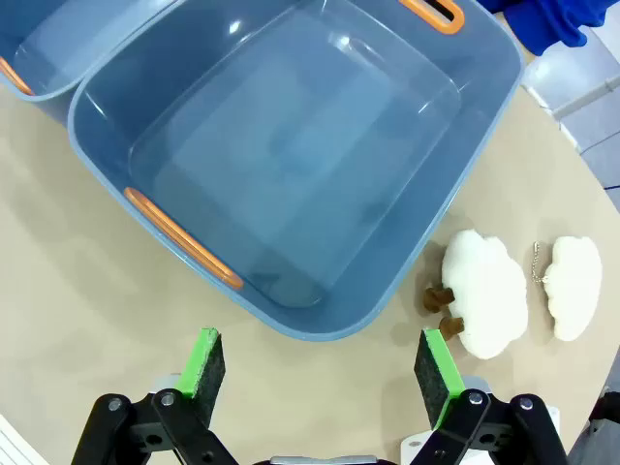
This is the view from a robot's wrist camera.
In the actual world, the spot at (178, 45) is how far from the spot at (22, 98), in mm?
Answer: 110 mm
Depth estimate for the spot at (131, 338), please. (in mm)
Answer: 233 mm
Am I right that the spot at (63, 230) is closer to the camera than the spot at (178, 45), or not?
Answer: no
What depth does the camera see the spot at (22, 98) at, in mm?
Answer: 148 mm
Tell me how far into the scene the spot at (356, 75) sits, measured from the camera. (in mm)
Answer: 278 mm
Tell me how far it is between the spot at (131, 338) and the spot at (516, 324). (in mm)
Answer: 301 mm
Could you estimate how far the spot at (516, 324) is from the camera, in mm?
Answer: 245 mm
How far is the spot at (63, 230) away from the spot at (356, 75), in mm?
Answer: 275 mm
